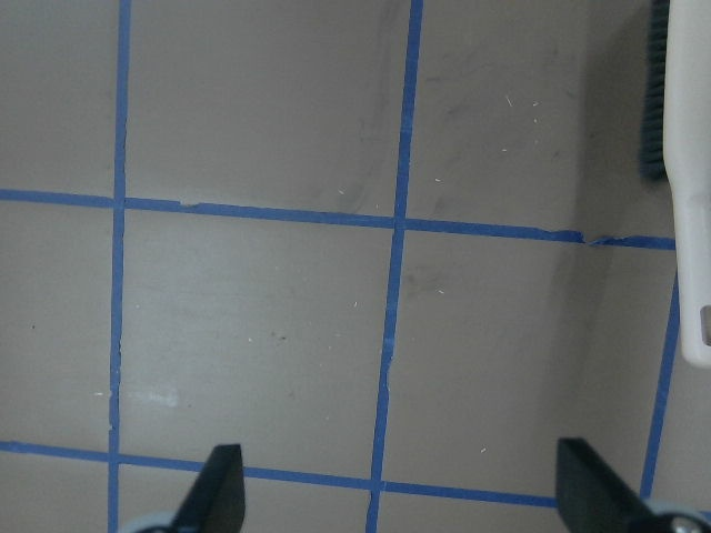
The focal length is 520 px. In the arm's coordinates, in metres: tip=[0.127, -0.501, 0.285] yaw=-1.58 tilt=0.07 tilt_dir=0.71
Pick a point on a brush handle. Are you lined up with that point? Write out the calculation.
Brush handle: pixel (687, 78)
Going straight down, the gripper lands at: (391, 318)
Gap right in the picture ≈ 0.209 m
Gap up in the picture ≈ 0.177 m
Picture right, in the arm's axes = (cos(yaw), sin(yaw)) = (cos(-1.58), sin(-1.58)) = (-0.009, -1.000)
Picture up, in the arm's axes = (-sin(yaw), cos(yaw)) = (1.000, -0.009)
Move = gap right · picture right + gap up · picture up = 0.209 · (-0.009, -1.000) + 0.177 · (1.000, -0.009) = (0.175, -0.211) m
Target = tip + move = (0.127, -0.501) + (0.175, -0.211) = (0.302, -0.712) m
Length of the move = √(0.175² + (-0.211)²) = 0.274 m
Lined up (within 0.02 m)? 0.274 ≥ 0.02, so no
